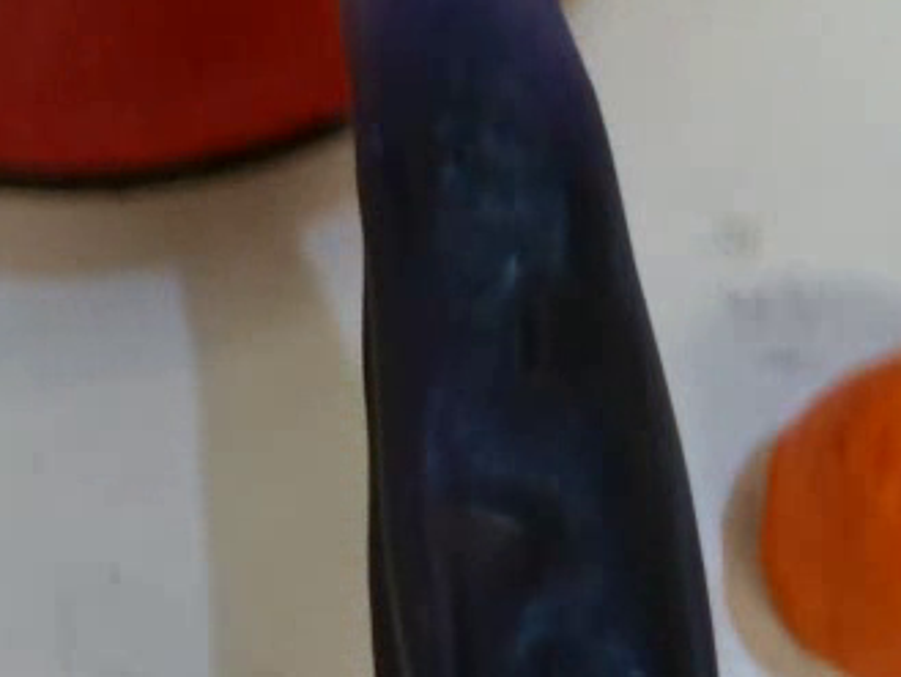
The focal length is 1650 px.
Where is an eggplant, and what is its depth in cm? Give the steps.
Pixel: (540, 587)
Edges: (371, 472), (676, 438)
Size in the image = sqrt((676 - 371)^2 + (472 - 438)^2) = 307 px
Physical size ≈ 3.0 cm
Depth = focal length * physical size / size in the image = 1650 * 3.0 / 307 = 16.1 cm
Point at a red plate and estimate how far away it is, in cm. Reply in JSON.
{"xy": [47, 23], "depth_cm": 34.4}
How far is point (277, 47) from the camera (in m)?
0.336
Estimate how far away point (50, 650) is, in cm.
31.7
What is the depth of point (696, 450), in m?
0.314
